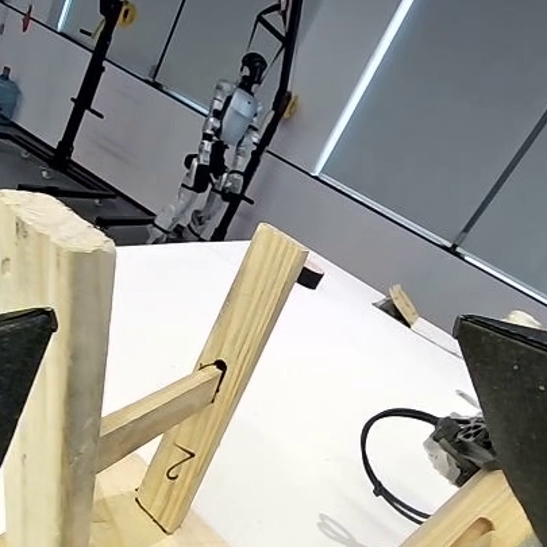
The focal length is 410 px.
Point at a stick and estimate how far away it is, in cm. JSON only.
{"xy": [274, 258], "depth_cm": 23.3}
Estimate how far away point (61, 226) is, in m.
0.100
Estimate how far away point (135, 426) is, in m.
0.176
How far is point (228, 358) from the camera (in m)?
0.239
